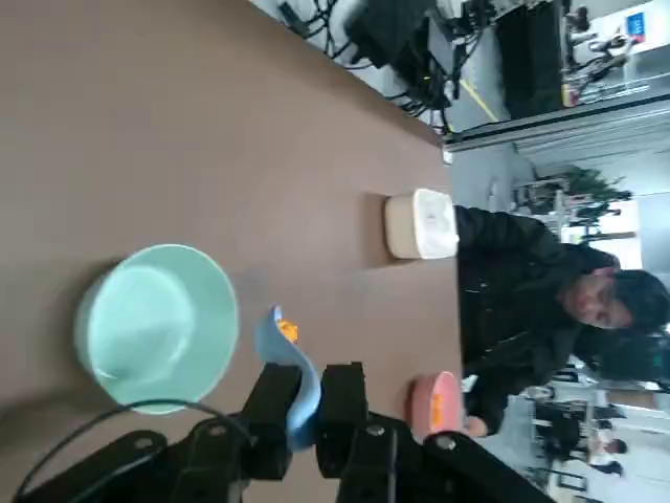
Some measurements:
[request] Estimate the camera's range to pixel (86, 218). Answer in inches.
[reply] 11.3
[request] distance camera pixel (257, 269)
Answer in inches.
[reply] 16.8
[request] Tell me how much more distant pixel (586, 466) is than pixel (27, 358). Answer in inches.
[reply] 242.4
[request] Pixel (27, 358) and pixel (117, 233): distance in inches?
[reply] 4.0
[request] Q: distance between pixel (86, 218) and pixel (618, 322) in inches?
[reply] 54.7
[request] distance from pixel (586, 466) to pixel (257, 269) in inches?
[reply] 313.6
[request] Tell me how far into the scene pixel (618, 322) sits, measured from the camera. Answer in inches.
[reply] 47.3
